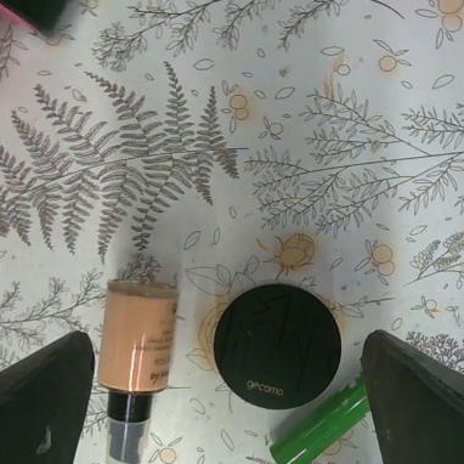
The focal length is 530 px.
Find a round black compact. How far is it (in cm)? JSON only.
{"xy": [276, 335], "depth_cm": 25.5}
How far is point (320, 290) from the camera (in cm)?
27.9
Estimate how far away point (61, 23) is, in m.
0.280
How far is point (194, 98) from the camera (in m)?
0.277
